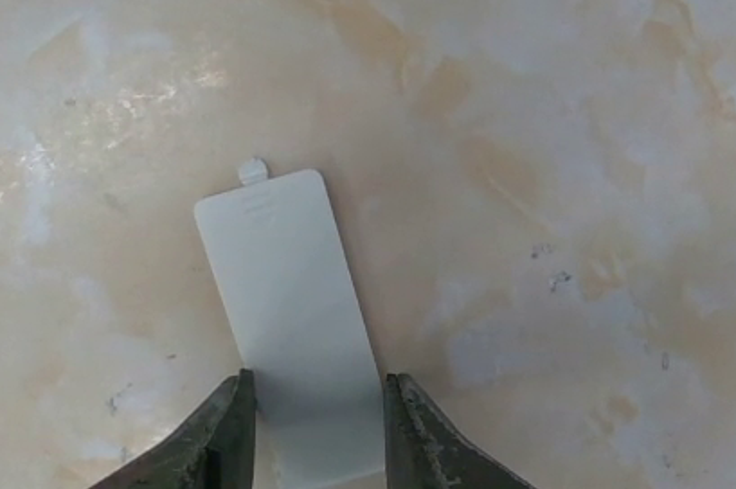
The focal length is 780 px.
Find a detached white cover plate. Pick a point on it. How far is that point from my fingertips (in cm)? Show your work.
Where the fingertips would meet: at (318, 393), depth ≈ 14.9 cm
Detached white cover plate: at (267, 225), depth ≈ 14.2 cm
Ahead = object depth - fingertip depth = 14.2 - 14.9 = -0.7 cm
Right of the fingertips ≈ -0.9 cm
Down from the fingertips ≈ -3.1 cm
Straight-line distance = √(ahead² + right² + down²) = √((-0.7)² + (-0.9)² + (-3.1)²) = 3.3 cm
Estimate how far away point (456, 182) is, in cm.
14.2
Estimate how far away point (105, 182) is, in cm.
14.0
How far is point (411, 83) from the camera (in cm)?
13.7
